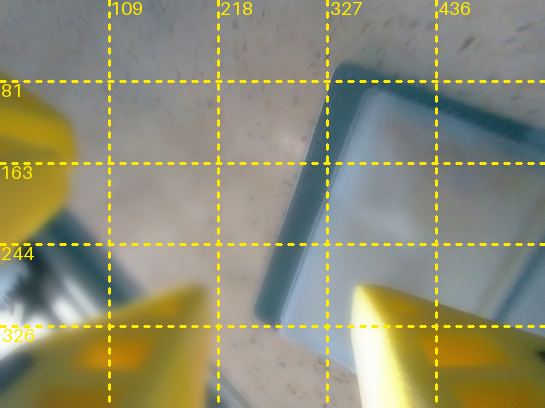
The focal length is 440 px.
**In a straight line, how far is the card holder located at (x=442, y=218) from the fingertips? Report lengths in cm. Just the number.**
7.5

